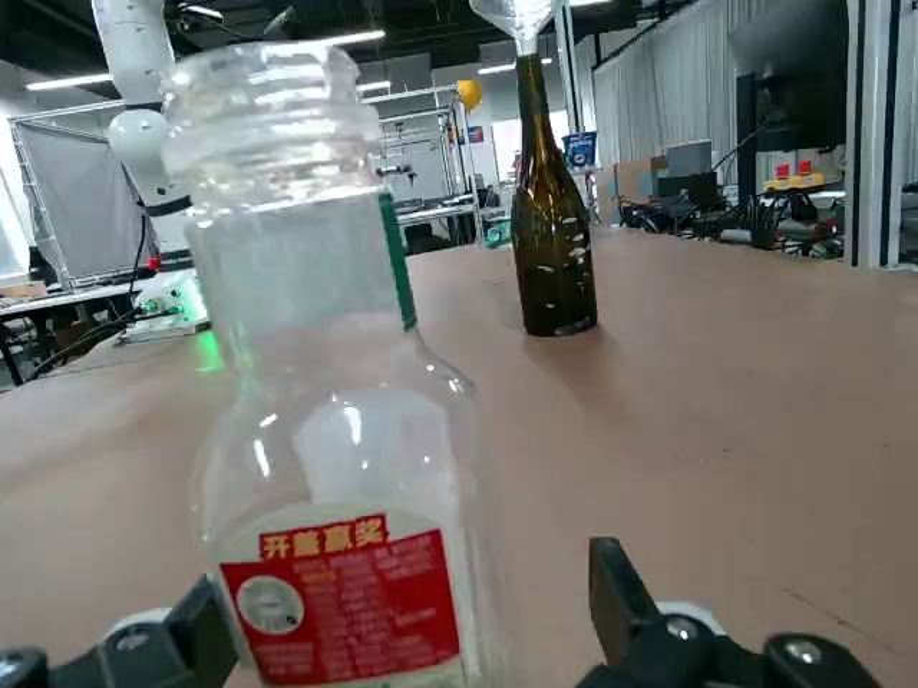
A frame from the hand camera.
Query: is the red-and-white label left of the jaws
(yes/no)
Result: Yes
